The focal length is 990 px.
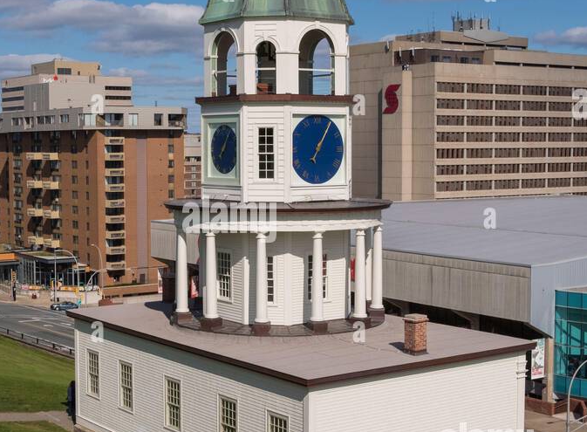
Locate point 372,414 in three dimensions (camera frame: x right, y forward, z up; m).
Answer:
(2.59, 32.26, -6.49)

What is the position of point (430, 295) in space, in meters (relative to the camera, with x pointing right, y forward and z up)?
(10.32, 75.39, -6.01)

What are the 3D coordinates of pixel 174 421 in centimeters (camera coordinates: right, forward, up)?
(-452, 3729, -782)

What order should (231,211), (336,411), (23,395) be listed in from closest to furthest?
(336,411) < (231,211) < (23,395)

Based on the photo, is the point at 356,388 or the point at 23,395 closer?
the point at 356,388

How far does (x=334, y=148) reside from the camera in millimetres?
40667

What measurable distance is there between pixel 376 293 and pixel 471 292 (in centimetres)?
3189

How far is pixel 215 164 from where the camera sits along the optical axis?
41.3m

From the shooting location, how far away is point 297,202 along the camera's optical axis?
39405 millimetres

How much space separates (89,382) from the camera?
42757mm

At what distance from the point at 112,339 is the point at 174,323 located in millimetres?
2874

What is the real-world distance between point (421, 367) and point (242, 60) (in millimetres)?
14327

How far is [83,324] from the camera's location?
4292cm

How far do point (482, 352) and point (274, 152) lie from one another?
37.2 feet

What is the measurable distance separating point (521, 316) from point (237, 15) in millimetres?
37355

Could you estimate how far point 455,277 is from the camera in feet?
241

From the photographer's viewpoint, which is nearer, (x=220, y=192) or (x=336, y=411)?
(x=336, y=411)

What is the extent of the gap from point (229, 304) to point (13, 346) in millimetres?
39831

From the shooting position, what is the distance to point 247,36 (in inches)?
1567

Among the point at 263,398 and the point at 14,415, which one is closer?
the point at 263,398

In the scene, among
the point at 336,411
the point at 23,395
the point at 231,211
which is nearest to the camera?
the point at 336,411

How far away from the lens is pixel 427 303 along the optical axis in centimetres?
7541

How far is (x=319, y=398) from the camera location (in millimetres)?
30879
